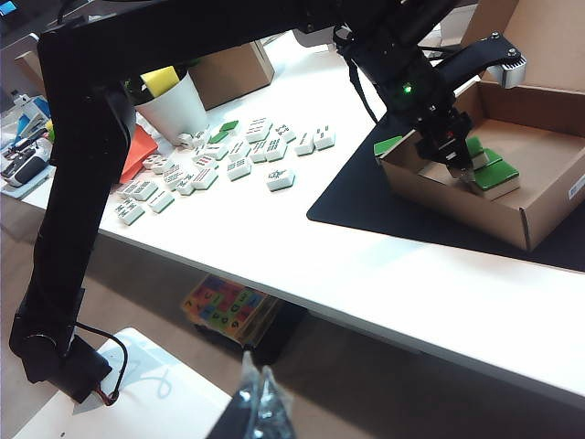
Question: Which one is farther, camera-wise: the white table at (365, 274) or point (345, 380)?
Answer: point (345, 380)

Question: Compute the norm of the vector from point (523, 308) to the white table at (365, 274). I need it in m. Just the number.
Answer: 0.168

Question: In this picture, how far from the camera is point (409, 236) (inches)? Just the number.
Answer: 19.8

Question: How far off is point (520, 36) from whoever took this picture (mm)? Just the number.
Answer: 540

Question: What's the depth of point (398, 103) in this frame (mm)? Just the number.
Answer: 426

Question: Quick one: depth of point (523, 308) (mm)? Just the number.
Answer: 381

